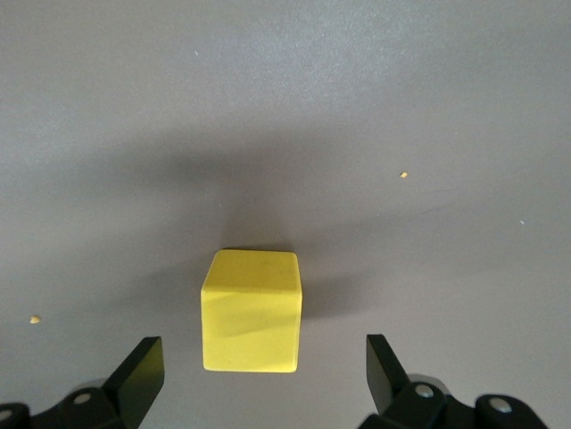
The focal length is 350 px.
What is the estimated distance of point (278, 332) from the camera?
0.597 feet

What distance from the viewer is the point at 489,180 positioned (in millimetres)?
208

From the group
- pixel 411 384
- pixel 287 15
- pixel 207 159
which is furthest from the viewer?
pixel 207 159

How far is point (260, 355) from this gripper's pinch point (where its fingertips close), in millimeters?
28

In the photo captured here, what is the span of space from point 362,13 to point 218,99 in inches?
3.46

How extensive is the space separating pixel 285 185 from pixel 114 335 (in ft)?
0.51

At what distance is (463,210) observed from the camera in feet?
0.70

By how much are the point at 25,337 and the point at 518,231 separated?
33.2 centimetres

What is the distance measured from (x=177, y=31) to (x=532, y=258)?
256 millimetres

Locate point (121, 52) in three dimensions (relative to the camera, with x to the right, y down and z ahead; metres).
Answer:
(-0.087, -0.086, 0.179)

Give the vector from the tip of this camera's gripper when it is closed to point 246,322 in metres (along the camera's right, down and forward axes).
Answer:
(-0.011, -0.004, 0.016)

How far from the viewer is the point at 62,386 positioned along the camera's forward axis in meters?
0.24

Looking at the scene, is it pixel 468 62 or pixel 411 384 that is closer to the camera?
pixel 411 384

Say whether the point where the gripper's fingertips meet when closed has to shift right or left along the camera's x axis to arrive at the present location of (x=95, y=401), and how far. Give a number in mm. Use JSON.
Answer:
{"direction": "left", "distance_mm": 46}

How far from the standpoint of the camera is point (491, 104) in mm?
194

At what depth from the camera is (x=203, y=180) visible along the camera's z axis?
20.2cm

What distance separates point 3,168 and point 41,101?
1.83 inches

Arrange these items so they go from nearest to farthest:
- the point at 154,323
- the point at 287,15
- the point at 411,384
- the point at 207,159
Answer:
the point at 411,384, the point at 287,15, the point at 207,159, the point at 154,323

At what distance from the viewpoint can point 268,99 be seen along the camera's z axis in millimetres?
189

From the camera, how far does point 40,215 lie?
0.20m

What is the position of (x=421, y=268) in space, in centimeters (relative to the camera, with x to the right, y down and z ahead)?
(8.7, 3.4, 22.5)

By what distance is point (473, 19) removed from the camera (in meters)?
0.18

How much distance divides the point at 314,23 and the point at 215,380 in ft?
0.78

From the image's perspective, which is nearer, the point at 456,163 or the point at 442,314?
the point at 456,163

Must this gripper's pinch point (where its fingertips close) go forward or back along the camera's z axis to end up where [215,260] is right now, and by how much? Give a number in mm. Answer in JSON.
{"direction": "forward", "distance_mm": 40}

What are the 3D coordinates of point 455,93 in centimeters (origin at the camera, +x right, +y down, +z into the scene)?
(9.4, -6.9, 19.2)
